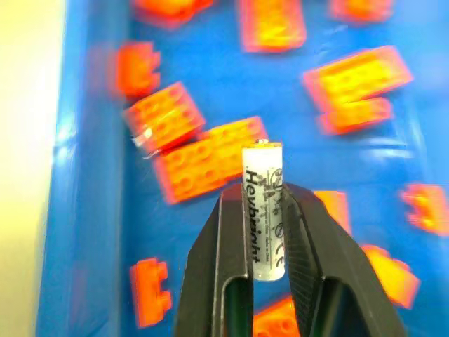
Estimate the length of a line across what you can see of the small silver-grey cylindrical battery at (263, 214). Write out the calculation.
Real size: about 4.8 cm
Opposite edges: (262, 142), (265, 281)
Size in pixels = sqrt((265 - 262)^2 + (281 - 142)^2) = 139 px
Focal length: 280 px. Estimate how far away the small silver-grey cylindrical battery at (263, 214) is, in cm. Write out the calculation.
Depth = focal length * real size / size in pixels = 280 * 4.8 / 139 = 9.7 cm
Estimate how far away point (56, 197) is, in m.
0.09
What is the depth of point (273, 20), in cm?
17.9
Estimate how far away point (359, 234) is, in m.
0.15
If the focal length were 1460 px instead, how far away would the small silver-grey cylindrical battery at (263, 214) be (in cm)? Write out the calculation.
Depth = focal length * real size / size in pixels = 1460 * 4.8 / 139 = 50.4 cm
